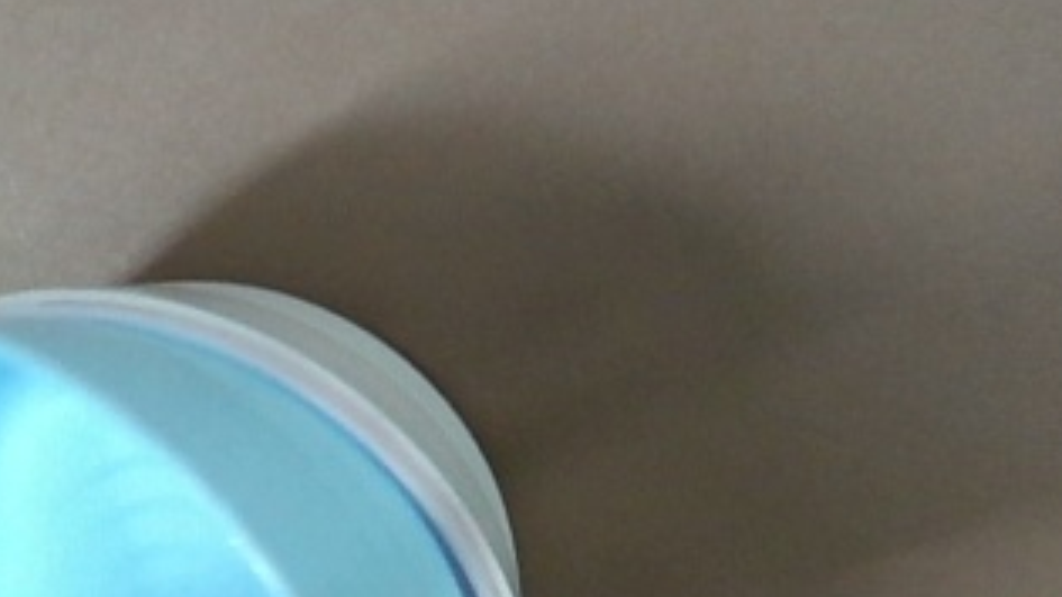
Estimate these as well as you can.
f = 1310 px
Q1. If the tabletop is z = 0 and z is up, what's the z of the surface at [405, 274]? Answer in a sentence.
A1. Its height is 0.0 cm.

